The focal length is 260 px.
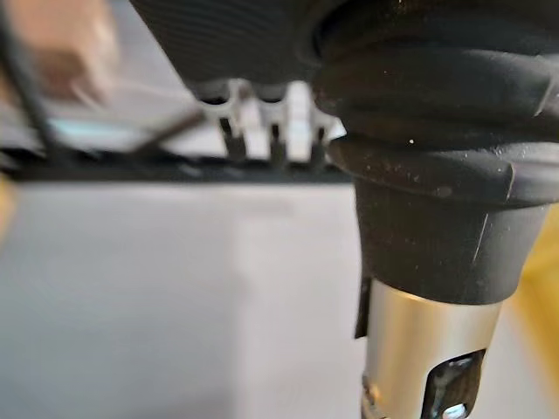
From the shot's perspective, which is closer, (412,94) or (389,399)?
(412,94)

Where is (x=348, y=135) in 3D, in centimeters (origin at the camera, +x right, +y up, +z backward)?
(1.3, 1.8, -5.9)

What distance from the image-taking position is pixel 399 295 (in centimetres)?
5.9

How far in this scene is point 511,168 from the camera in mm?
42

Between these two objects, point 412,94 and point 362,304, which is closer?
point 412,94

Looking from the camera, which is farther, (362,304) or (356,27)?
(362,304)

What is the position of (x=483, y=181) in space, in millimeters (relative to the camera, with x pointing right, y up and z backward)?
(32, 6, -43)

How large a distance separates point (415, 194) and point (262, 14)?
0.176 ft

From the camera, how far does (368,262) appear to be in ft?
0.213

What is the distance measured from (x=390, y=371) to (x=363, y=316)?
14 millimetres

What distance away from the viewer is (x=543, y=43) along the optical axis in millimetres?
39

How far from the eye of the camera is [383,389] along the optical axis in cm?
6.7

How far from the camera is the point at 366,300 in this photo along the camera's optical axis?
6.8cm

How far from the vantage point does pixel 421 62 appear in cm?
4.3

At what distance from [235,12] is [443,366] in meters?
0.100

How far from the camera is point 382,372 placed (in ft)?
0.218

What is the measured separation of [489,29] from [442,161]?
0.067ft

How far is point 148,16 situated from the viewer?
73 mm

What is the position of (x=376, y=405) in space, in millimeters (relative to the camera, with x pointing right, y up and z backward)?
(25, -52, -73)

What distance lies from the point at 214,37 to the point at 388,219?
58mm
